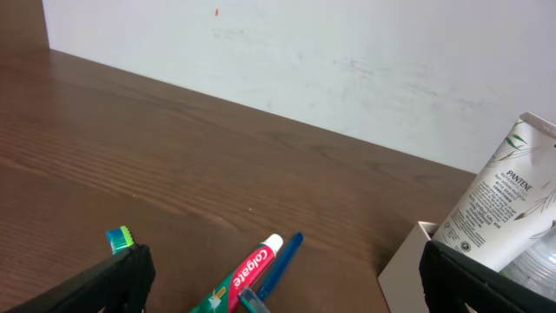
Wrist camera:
The vertical direction in the picture that takes the white Pantene tube @ (502, 216) to the red-and-white toothpaste tube @ (240, 277) is down.
To place the white Pantene tube @ (502, 216) at the red-and-white toothpaste tube @ (240, 277), the robot would have to move it horizontally to the left in the image.
